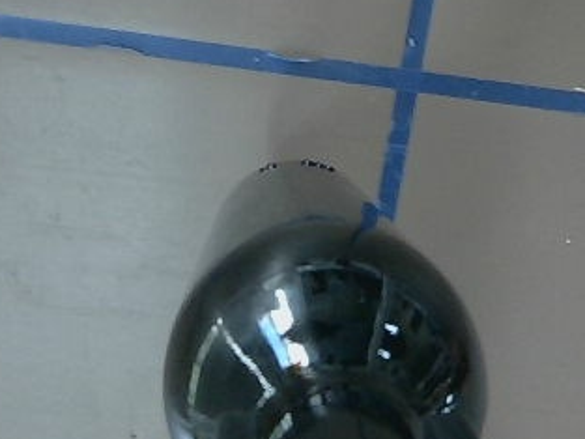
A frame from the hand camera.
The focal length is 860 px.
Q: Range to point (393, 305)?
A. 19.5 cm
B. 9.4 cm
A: A
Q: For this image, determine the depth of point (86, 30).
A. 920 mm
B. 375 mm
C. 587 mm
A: B
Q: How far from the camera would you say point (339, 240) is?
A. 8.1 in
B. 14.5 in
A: A
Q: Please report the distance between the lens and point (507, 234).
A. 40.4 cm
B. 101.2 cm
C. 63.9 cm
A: A
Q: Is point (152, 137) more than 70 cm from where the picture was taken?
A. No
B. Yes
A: A
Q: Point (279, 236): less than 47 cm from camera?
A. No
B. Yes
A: B
